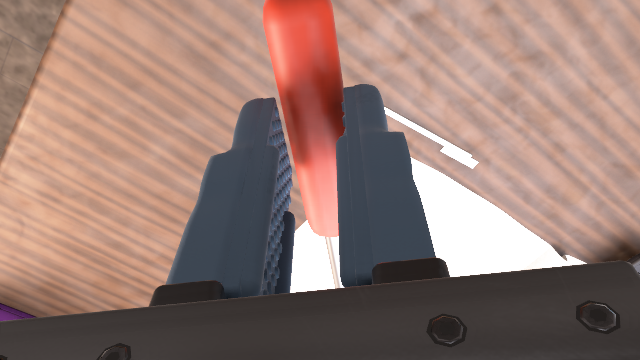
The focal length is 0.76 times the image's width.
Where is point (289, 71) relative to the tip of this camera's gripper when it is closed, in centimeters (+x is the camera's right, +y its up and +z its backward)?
(-0.8, 1.6, 1.3)

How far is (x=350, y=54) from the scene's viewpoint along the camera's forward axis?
503 millimetres

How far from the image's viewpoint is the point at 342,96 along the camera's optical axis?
15.0 cm

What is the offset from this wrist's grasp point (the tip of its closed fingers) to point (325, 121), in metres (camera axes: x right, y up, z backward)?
(0.003, 0.003, 0.004)

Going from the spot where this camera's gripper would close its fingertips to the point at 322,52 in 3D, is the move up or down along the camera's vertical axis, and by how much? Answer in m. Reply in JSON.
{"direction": "up", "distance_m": 0.021}

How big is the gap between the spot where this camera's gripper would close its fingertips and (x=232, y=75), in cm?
38.7

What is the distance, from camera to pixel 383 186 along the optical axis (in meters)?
0.10

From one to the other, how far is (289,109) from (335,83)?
0.052 feet

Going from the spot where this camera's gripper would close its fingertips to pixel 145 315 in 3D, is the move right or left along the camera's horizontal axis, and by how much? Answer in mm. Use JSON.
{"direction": "left", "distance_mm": 24}

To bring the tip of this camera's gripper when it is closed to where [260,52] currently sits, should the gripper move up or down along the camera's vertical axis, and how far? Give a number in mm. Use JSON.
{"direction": "up", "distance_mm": 115}

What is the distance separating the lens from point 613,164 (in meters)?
0.58

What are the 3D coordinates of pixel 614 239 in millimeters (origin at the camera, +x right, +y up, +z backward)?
(391, -79, -651)

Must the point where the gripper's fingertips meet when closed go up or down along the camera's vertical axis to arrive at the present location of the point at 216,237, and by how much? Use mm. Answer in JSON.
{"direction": "down", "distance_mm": 26}

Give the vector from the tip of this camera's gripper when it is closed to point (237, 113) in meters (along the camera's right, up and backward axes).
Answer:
(-0.090, 0.059, -0.390)

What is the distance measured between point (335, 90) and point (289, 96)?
0.01 metres

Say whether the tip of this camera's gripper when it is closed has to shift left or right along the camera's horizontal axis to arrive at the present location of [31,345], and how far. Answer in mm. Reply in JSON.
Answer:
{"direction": "left", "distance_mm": 39}

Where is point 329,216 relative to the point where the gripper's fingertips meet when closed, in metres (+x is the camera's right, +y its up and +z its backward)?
(0.004, -0.028, -0.018)

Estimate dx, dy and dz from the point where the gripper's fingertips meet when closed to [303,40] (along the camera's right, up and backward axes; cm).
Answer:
(-0.3, 2.3, 1.9)

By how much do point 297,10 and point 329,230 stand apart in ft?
0.26

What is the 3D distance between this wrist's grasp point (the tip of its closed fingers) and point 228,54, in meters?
0.38
